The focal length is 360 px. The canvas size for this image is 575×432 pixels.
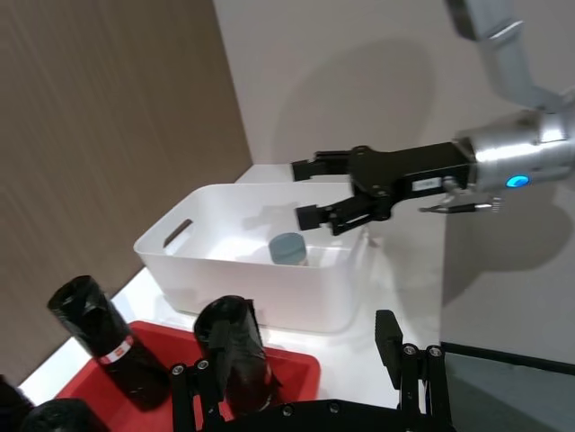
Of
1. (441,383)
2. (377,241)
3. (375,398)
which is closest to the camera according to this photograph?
(441,383)

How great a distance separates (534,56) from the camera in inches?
23.85

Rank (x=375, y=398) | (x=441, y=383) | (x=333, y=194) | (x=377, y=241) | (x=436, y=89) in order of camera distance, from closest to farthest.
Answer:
(x=441, y=383) < (x=375, y=398) < (x=333, y=194) < (x=377, y=241) < (x=436, y=89)

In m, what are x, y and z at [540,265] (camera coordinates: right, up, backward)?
(0.581, -0.123, -0.811)

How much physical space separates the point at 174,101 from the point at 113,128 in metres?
0.152

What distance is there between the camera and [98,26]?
525mm

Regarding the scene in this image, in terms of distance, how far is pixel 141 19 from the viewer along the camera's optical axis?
594mm

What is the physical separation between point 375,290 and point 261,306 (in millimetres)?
162

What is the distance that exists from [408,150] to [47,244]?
475mm

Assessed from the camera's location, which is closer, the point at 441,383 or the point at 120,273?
the point at 441,383

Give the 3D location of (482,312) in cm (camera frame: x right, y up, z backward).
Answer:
(51.6, -27.0, -94.0)

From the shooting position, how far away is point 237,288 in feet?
1.420

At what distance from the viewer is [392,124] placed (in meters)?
0.755

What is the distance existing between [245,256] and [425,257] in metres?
0.286

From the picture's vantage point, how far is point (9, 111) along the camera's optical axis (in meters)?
0.427

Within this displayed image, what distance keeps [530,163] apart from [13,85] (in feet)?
1.845

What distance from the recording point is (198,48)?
28.58 inches

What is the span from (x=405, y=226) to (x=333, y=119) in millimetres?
318

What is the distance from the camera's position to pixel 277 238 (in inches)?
18.44

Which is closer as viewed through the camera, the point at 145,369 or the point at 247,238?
the point at 145,369

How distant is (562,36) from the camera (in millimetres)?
579

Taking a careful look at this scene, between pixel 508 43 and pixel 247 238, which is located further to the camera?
pixel 247 238

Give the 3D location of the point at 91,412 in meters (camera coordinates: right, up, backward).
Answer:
(-0.127, -0.129, -0.226)
